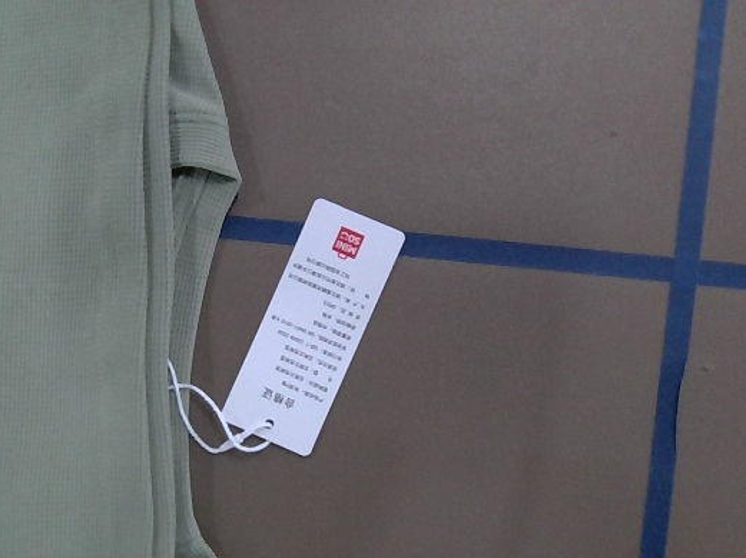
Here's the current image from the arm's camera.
the tag len: 98mm
the tag measured width: 40mm
the cloth distance from viewpoint: 276mm
the tag distance from lens: 270mm
d(the tag near (342, 258), the cloth near (43, 179)): 129mm
